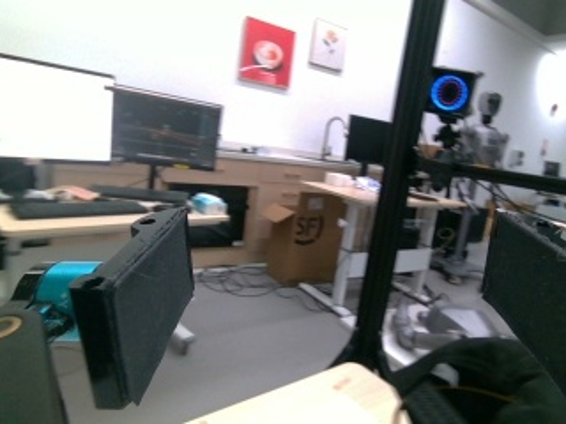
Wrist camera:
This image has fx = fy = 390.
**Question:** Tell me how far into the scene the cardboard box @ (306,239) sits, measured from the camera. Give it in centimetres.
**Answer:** 260.4

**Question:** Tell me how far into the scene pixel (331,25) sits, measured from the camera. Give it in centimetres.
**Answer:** 354.7

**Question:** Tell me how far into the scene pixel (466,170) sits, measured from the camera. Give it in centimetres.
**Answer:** 109.0

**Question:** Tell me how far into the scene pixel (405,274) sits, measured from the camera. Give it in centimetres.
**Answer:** 294.3

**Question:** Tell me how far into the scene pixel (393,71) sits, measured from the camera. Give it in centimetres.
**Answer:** 401.7

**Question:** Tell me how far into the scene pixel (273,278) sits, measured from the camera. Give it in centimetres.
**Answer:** 274.4

